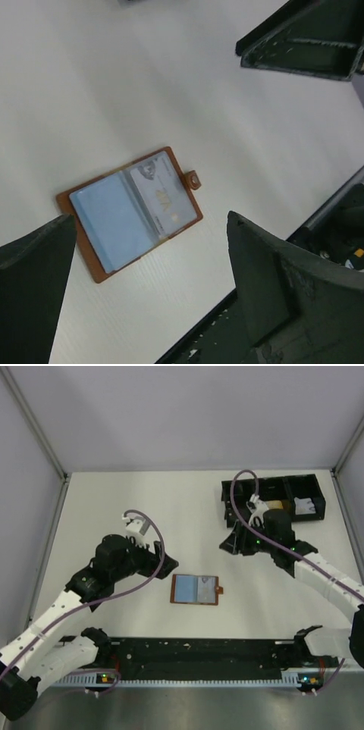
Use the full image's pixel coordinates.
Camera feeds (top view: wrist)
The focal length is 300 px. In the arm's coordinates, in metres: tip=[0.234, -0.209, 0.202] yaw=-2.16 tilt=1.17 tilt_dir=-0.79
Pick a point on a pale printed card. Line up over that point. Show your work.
Pale printed card: at (163, 192)
Spot straight below the gripper: (77, 240)
Offset right in the image ≈ 0.098 m
Offset up in the image ≈ 0.060 m
Image right, in the arm's axes = (cos(yaw), sin(yaw)) = (cos(-2.16), sin(-2.16)) = (-0.556, -0.831)
Image up, in the arm's axes = (-sin(yaw), cos(yaw)) = (0.831, -0.556)
Move = offset right × image right + offset up × image up = 0.098 × (-0.556, -0.831) + 0.060 × (0.831, -0.556) = (-0.005, -0.115) m
Goal = tip + move = (0.234, -0.209) + (-0.005, -0.115) = (0.229, -0.324) m
Distance to move = √((-0.005)² + (-0.115)²) = 0.115 m
Lined up before the move (within 0.02 m)? 0.115 ≥ 0.02, so no
